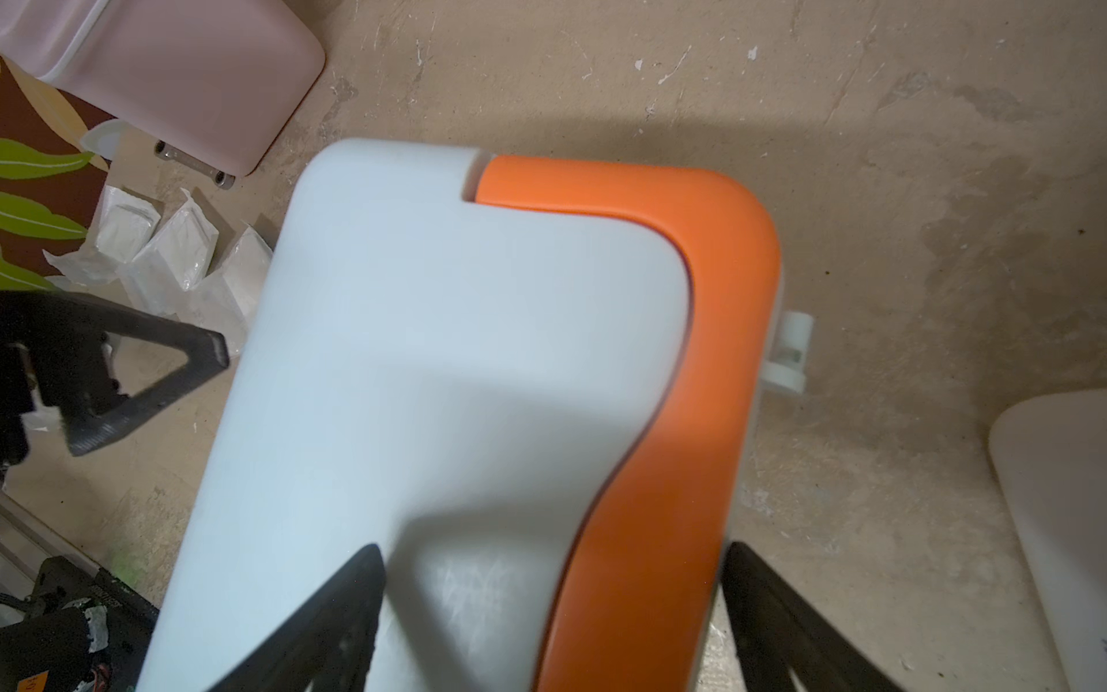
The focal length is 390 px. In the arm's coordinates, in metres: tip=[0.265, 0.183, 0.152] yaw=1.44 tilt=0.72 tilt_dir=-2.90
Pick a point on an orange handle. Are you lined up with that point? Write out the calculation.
Orange handle: pixel (714, 360)
Going straight down, the gripper lands at: (552, 566)
Offset right in the picture ≈ 0.040 m
Offset up in the picture ≈ 0.045 m
Picture right, in the arm's axes = (cos(yaw), sin(yaw)) = (cos(1.44), sin(1.44)) = (0.130, 0.991)
Picture up, in the arm's axes = (-sin(yaw), cos(yaw)) = (-0.991, 0.130)
Move = offset right * picture right + offset up * picture up = 0.040 * (0.130, 0.991) + 0.045 * (-0.991, 0.130) = (-0.039, 0.045) m
New position = tip + move = (0.265, 0.183) + (-0.039, 0.045) = (0.226, 0.228) m
Length of the move = sqrt((-0.039)^2 + 0.045^2) = 0.060 m
Lined up (within 0.02 m)? 0.060 >= 0.02, so no
